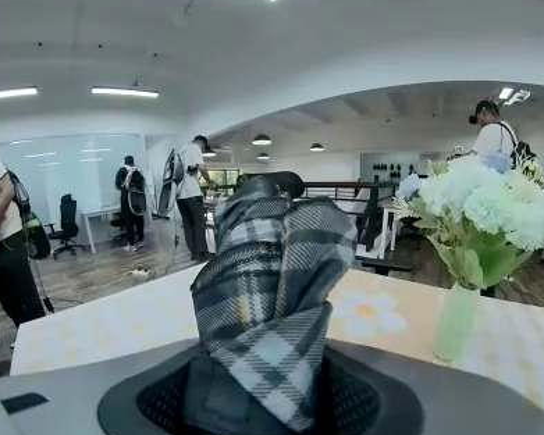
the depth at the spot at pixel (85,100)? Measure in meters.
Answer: 3.227 meters
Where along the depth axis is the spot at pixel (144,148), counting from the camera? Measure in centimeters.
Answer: 449.1 centimeters
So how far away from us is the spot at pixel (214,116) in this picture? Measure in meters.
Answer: 4.369 meters
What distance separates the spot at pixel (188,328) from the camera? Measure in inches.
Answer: 14.1 inches
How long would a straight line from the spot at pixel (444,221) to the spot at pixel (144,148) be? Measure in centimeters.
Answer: 566.9 centimeters
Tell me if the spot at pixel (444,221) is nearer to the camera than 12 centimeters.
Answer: no
